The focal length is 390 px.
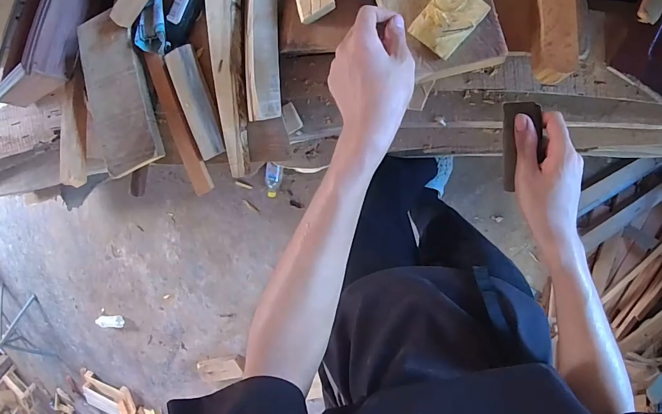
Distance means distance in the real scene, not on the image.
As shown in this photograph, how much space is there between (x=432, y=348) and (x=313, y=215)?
229 millimetres

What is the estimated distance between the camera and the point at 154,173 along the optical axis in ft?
5.26

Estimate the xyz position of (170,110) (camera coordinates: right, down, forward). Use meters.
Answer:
(-0.264, -0.151, 0.579)

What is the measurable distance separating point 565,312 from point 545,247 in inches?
3.29

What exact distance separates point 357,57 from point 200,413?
1.168 ft

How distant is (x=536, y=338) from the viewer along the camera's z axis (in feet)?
1.45

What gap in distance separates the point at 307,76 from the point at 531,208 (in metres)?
0.37

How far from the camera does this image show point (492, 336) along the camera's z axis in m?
0.44

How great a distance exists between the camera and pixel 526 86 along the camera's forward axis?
0.49 meters

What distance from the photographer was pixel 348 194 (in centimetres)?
35.9

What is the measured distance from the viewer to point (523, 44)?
1.418ft

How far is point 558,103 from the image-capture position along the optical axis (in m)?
0.58

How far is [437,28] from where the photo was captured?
391 millimetres

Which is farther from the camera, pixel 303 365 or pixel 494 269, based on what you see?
pixel 494 269

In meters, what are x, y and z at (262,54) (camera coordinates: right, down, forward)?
(-0.101, -0.205, 0.505)

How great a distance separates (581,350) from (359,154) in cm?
31.5

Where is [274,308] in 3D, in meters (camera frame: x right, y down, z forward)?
(-0.058, 0.097, 0.372)

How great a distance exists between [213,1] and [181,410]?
0.51 m

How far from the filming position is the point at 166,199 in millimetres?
1635
